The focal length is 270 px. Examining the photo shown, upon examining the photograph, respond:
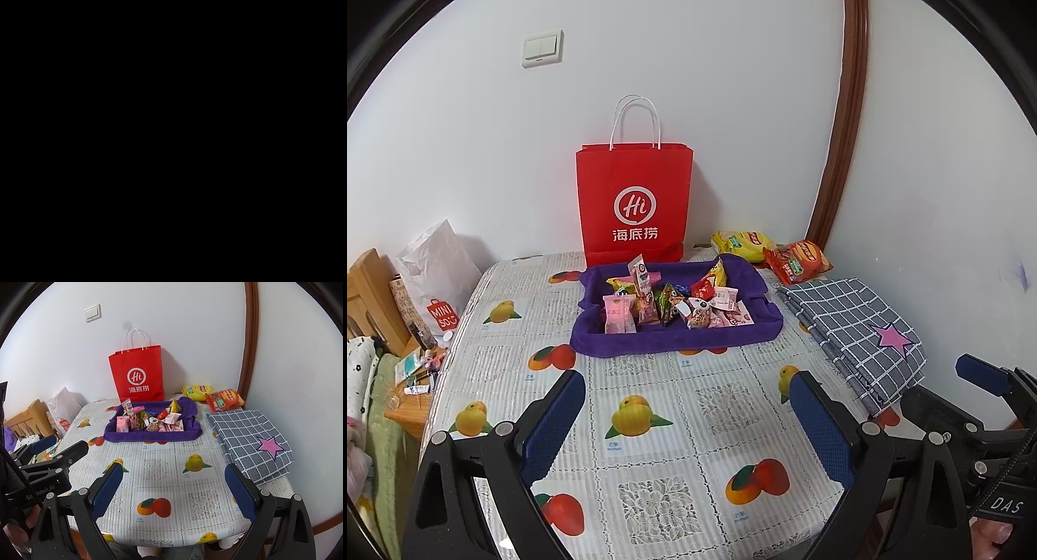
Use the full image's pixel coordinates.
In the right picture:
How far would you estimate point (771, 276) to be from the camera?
0.631 meters

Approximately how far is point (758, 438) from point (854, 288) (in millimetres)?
473

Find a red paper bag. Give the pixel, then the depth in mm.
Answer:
(633, 203), 502 mm

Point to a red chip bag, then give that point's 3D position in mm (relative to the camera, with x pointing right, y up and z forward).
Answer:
[800,261], at (265, 49, 612)

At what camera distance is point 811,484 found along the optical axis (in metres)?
0.229

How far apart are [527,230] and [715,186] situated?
49.0 cm

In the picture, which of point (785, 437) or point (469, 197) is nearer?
point (785, 437)

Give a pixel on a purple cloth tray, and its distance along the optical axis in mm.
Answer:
(648, 342), 382 mm

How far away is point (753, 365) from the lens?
39.6 cm

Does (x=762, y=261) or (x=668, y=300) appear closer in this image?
(x=668, y=300)

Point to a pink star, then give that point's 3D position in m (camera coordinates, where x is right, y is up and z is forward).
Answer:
[894, 340], at (0.422, -0.115, 0.422)

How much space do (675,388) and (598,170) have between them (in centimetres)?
39.8

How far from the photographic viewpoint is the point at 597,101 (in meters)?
0.444

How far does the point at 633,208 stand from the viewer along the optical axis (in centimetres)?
50.6

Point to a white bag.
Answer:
[439,276]

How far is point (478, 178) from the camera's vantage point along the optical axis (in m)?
0.441

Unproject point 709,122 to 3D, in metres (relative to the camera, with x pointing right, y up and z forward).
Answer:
(0.044, 0.372, 0.545)

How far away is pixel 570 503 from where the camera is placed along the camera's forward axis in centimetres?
18.6

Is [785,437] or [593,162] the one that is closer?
[785,437]

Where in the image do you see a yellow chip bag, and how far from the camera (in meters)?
(742, 244), 0.653 meters

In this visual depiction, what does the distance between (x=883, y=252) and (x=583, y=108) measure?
806mm

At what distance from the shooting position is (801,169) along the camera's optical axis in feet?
2.247

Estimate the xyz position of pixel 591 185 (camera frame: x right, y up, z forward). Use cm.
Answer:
(-18.8, 18.2, 45.5)
